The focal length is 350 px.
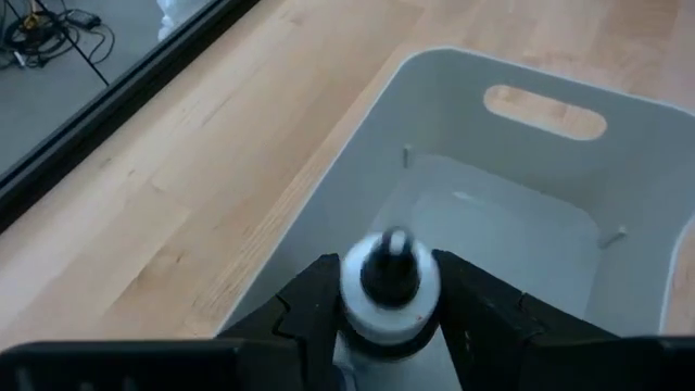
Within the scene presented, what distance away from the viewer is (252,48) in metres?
0.316

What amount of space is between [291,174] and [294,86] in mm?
86

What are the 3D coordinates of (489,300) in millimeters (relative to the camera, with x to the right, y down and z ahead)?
(29, 21, 72)

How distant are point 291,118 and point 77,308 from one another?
0.185 meters

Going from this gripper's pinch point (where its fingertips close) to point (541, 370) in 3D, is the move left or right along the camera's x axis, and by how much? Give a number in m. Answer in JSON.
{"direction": "right", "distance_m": 0.020}

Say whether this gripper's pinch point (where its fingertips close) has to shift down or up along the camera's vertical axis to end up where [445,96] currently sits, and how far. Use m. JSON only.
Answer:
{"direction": "up", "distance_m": 0.077}

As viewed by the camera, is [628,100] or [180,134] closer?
[628,100]

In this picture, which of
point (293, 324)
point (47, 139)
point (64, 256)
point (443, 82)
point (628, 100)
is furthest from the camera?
point (47, 139)

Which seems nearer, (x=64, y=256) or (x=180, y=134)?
(x=64, y=256)

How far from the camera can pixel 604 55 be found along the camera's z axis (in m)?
0.269

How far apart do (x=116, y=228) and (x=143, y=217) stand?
0.019 m

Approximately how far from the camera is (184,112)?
0.285 meters

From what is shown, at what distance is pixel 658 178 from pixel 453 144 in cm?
10.3

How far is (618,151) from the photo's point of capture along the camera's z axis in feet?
0.554

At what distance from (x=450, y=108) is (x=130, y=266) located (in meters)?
0.220

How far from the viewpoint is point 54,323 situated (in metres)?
0.209

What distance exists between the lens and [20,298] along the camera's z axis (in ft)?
0.719

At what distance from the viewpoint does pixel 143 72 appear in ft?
0.952

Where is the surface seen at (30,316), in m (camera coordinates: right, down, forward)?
(-0.195, 0.071, 0.212)

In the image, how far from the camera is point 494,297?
2.89 inches

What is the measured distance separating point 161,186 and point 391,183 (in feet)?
0.536

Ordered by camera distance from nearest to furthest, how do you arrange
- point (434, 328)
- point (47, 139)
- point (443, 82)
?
point (434, 328), point (443, 82), point (47, 139)

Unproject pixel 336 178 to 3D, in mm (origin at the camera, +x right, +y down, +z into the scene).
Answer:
(-6, -9, 161)

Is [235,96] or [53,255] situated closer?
[53,255]

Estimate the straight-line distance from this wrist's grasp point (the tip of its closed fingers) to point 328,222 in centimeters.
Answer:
6.3

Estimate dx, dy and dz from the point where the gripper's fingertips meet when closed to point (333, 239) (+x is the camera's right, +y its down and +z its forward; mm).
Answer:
(-18, 1, 71)

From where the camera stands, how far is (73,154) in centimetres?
26.7
